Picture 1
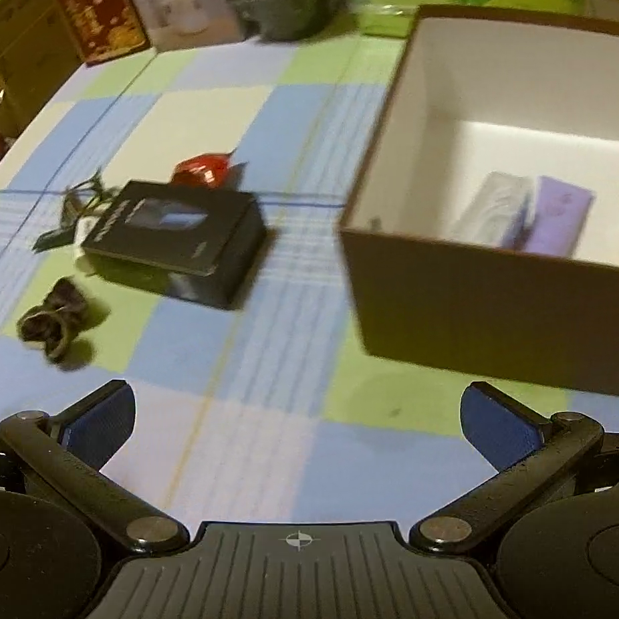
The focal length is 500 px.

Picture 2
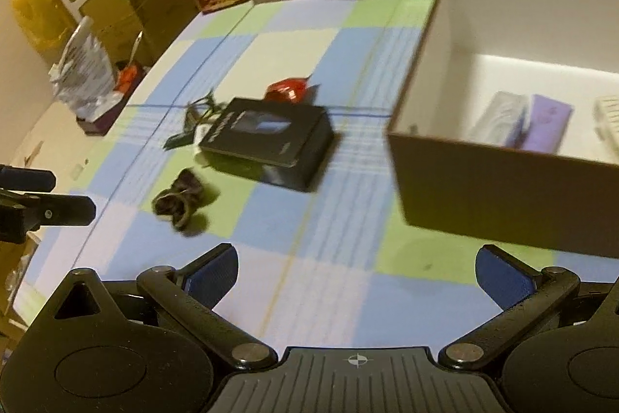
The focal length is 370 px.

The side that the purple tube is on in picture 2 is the right.
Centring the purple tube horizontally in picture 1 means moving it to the left.
